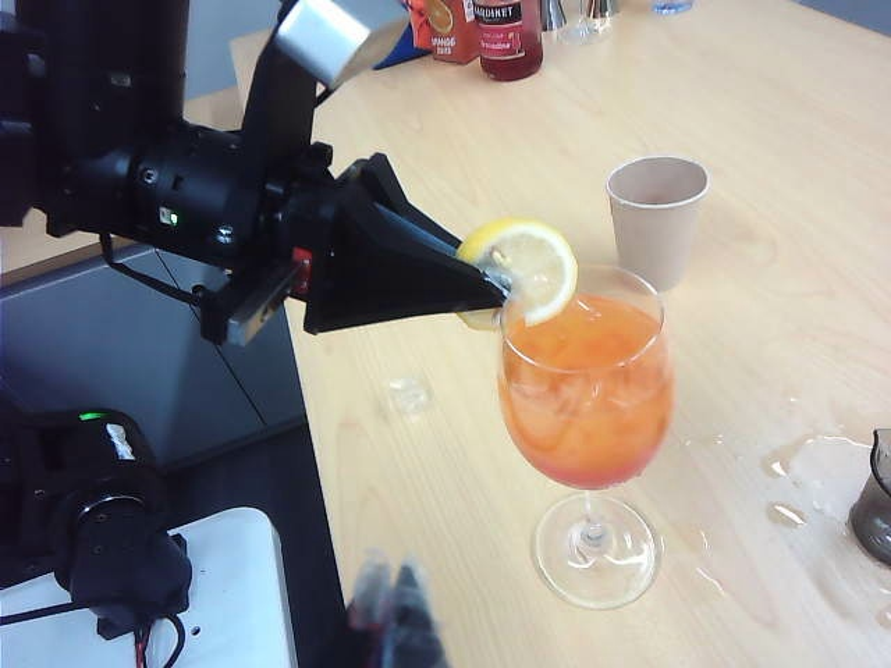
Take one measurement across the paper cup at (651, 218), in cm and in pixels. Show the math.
Physical size ~ 6.7 cm
Opposite edges: (611, 207), (694, 230)
Size in the image = sqrt((694 - 611)**2 + (230 - 207)**2) = 86 px
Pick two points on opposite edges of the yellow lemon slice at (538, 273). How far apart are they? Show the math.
Physical size ~ 4.7 cm
Opposite edges: (487, 224), (567, 301)
Size in the image = sqrt((567 - 487)**2 + (301 - 224)**2) = 111 px
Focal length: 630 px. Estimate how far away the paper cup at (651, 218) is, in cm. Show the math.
Depth = focal length * physical size / size in the image = 630 * 6.7 / 86 = 49.1 cm
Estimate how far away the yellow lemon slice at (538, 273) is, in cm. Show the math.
Depth = focal length * physical size / size in the image = 630 * 4.7 / 111 = 26.7 cm
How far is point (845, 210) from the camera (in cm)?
56.9
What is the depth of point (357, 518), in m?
0.434
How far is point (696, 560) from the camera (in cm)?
37.4
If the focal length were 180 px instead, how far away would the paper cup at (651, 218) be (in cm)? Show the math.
Depth = focal length * physical size / size in the image = 180 * 6.7 / 86 = 14.0 cm
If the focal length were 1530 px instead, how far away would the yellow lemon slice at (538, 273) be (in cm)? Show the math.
Depth = focal length * physical size / size in the image = 1530 * 4.7 / 111 = 64.8 cm
